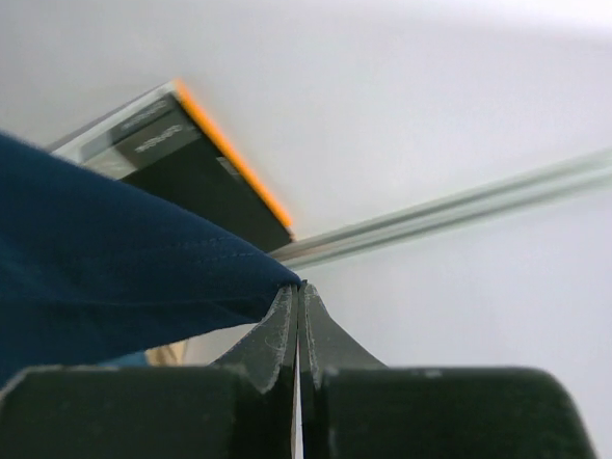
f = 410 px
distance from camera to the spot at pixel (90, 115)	43.5 centimeters
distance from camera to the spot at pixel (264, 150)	46.0 centimeters
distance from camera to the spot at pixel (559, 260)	41.8 centimeters
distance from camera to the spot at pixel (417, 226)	50.6 centimeters
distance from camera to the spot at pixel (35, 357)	18.6 centimeters
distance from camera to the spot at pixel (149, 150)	41.2 centimeters
